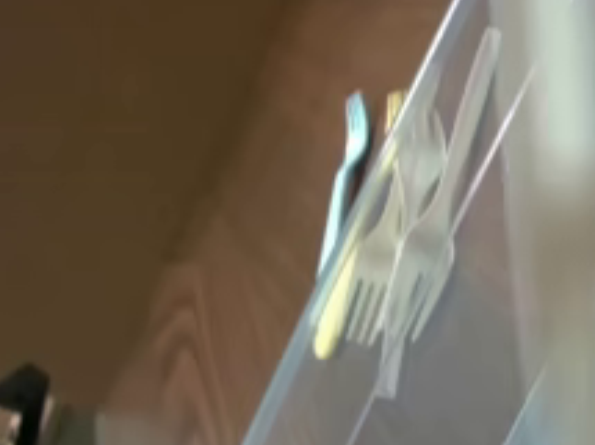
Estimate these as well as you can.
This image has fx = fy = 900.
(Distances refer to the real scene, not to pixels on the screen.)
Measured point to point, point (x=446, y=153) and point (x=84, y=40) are 51.3 cm apart.
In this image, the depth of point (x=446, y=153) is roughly 45.7 cm.
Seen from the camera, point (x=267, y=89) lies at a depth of 83.2 cm.
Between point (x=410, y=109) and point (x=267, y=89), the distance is 33.1 cm.
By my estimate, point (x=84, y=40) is 87.8 cm from the camera.
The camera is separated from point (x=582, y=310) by 31.1 cm.
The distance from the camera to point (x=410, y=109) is 51.8 cm.
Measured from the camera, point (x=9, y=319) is 95.6 cm away.
